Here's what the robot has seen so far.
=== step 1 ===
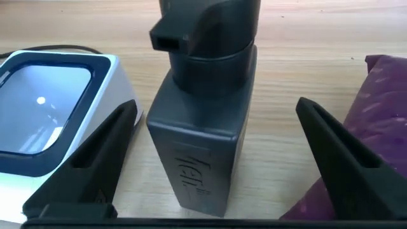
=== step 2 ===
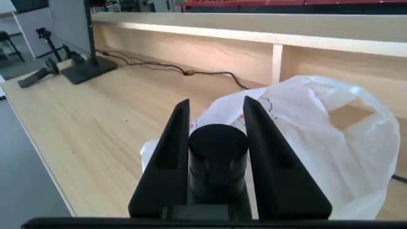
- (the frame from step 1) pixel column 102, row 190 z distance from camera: 7.8 centimetres.
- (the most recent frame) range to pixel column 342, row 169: 27.7 centimetres.
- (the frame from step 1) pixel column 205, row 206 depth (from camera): 14.2 centimetres.
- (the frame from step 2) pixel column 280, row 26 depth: 38.0 centimetres.
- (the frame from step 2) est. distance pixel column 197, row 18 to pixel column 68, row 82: 54.8 centimetres.
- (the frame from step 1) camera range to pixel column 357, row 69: 24.6 centimetres.
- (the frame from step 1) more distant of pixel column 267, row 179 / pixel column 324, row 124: Pixel column 267, row 179.
